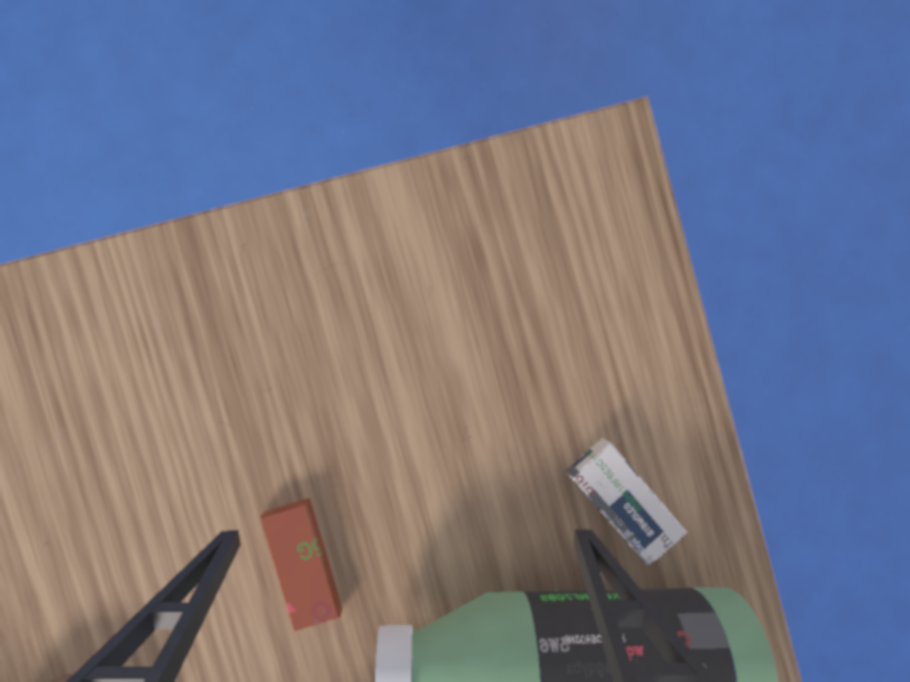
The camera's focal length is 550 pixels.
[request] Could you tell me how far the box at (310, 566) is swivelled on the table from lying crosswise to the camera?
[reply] 74 degrees
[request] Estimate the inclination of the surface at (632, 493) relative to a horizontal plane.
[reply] 0 degrees
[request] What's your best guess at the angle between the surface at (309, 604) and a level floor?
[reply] 0 degrees
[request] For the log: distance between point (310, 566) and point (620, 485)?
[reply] 13.5 centimeters
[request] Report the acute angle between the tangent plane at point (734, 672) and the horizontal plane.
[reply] 22 degrees
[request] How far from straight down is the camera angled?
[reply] 3 degrees
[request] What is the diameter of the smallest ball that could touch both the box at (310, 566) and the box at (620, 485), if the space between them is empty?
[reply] 11.0 centimeters
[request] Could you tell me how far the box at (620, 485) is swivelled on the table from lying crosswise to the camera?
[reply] 49 degrees
